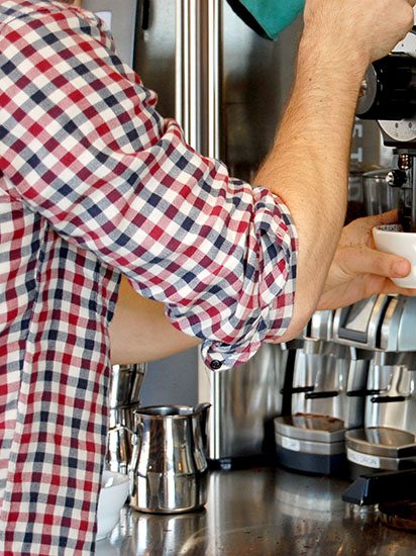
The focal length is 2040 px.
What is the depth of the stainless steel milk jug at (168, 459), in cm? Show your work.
Opposite edges: (168, 405), (168, 514)
Physical size ≈ 12.4 cm
Size in the image = 514 − 405 = 109 px
Distance from the camera = focal length × physical size ÷ size in the image = 2040 × 12.4 ÷ 109 = 232.1 cm
